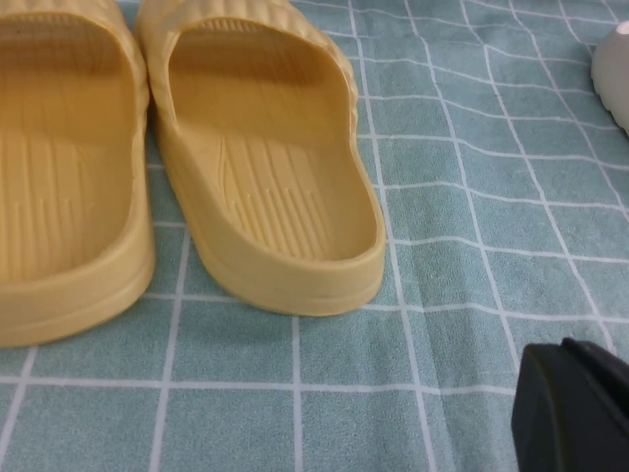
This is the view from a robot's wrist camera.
- I want to know how far the yellow slides at (137, 164) is from the camera. (in centimeters) Number only.
= 24.9
- What depth does the camera see point (517, 309) at in centimeters? Number only.
= 26.8
- Is the camera more than 20 centimeters away from point (130, 71)?
= Yes
- Range to point (164, 241) in centimeters? Number only.
= 26.2
- Which is the far one, point (398, 113) or point (232, 261)?
= point (398, 113)
